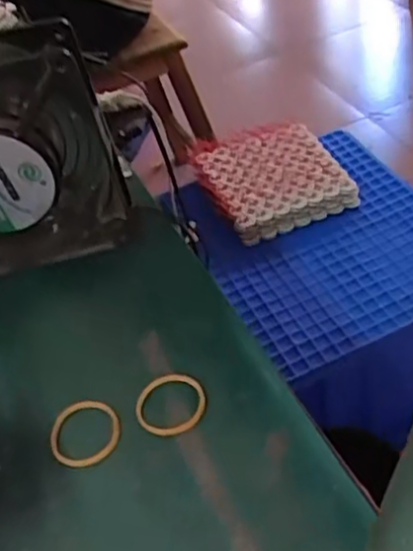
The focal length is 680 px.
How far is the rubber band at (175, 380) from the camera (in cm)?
30.9
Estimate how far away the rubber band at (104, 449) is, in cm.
30.3
